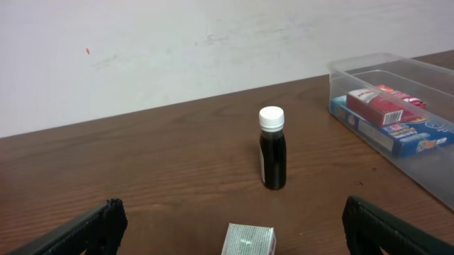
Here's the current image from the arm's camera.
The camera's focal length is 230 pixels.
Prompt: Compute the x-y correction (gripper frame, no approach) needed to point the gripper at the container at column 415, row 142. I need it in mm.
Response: 233 mm right, 69 mm down

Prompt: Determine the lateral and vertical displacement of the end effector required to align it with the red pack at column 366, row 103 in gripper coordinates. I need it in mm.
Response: 215 mm right, 50 mm down

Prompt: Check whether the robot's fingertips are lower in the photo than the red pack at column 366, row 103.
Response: yes

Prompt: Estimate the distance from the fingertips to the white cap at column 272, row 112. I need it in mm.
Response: roughly 197 mm

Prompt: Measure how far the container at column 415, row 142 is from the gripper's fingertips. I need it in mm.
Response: roughly 300 mm

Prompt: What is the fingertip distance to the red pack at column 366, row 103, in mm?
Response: roughly 348 mm

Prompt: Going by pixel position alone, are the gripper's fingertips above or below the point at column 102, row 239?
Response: above

